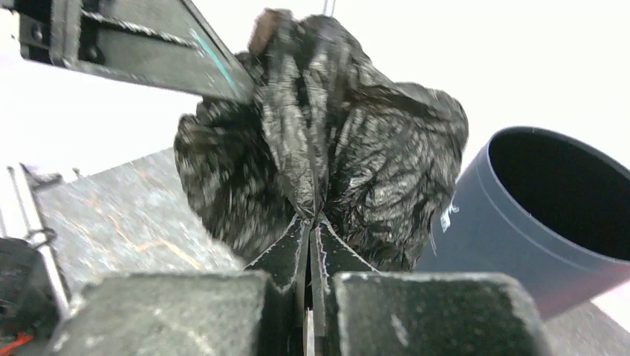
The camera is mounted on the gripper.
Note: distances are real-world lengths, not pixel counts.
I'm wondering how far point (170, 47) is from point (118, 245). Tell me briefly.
Straight line: 19.0 in.
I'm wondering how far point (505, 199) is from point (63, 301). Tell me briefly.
Straight line: 23.6 in.
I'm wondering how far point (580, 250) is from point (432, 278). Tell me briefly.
Straight line: 15.5 in.
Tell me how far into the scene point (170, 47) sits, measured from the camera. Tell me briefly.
6.0 in from the camera.
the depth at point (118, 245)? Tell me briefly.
Approximately 20.6 in.
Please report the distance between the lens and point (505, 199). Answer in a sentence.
I'd estimate 14.1 in.
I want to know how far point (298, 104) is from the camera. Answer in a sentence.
The depth is 5.0 in.
